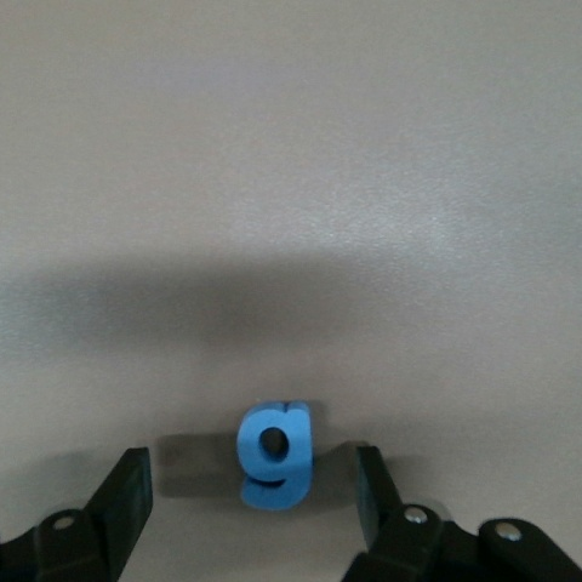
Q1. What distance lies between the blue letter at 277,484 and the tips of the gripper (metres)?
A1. That's about 0.015 metres.

